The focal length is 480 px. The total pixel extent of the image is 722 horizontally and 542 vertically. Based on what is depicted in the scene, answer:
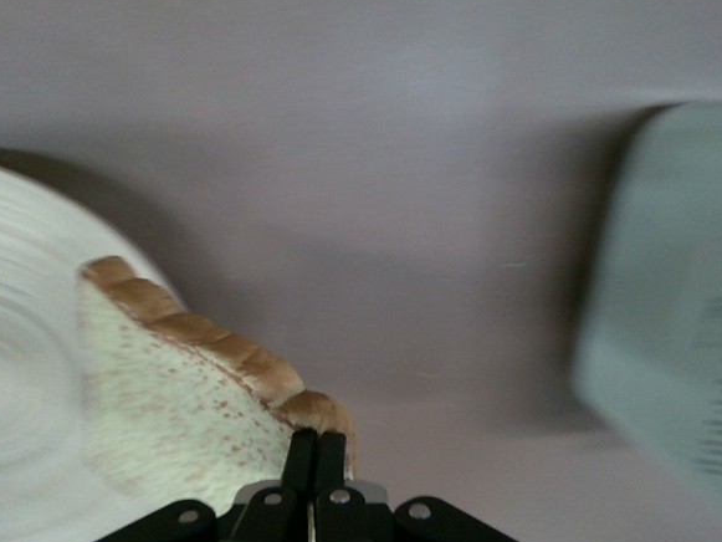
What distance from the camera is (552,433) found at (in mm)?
426

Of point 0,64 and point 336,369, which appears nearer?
point 0,64

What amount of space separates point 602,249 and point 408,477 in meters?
0.245

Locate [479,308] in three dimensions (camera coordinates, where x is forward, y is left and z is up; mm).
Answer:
(371, -90, -29)

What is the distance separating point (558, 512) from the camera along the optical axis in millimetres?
460

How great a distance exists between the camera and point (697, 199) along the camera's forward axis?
29.7 centimetres

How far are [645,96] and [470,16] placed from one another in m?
0.144

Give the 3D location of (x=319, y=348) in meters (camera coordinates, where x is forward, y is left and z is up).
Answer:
(0.353, 0.030, -0.057)

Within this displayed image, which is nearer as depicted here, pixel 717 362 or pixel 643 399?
pixel 717 362

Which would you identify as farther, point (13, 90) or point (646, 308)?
point (646, 308)

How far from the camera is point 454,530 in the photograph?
10.1 centimetres

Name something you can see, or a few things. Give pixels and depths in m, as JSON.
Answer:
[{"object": "bread", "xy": [173, 382], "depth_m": 0.166}, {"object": "toaster", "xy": [682, 306], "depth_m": 0.298}]

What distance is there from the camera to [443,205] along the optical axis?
0.339 m

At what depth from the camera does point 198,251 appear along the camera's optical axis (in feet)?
1.025

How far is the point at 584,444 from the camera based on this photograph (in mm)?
439

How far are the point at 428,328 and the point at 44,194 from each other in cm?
26.2

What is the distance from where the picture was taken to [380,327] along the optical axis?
35.8 centimetres

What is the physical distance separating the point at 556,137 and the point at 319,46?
0.572ft
